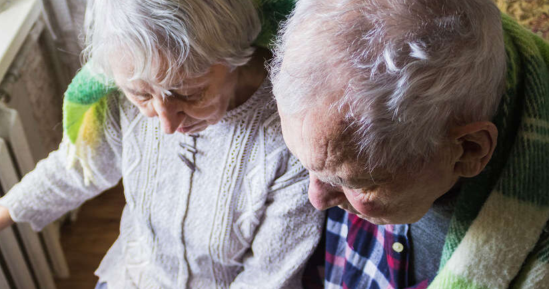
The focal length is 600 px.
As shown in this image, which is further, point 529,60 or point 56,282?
point 56,282

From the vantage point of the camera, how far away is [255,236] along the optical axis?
1062 mm

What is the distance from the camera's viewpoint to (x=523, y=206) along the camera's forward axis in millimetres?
743

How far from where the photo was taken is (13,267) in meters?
1.37

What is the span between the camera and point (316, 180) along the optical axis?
2.59 ft

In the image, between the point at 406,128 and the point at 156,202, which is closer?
the point at 406,128

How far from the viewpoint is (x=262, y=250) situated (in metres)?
1.04

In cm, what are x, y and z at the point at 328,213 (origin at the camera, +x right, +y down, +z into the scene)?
(9, 12, 103)

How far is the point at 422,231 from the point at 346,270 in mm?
177

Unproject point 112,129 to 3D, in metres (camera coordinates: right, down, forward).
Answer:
(-0.30, -0.03, 1.08)

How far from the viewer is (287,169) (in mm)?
996

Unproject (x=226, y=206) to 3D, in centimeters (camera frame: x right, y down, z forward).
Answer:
(-8, 11, 104)

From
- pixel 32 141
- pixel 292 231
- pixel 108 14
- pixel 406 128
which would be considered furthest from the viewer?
pixel 32 141

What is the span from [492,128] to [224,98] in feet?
1.38

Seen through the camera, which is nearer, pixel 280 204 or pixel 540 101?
pixel 540 101

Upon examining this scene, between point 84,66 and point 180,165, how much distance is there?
0.79 ft

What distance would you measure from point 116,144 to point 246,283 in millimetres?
359

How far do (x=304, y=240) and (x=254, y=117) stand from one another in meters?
0.23

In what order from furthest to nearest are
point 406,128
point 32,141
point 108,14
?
point 32,141 > point 108,14 > point 406,128

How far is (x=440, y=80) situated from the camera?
639 millimetres

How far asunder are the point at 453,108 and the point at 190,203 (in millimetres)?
540

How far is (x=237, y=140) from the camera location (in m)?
1.01

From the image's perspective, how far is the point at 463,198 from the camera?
0.79m
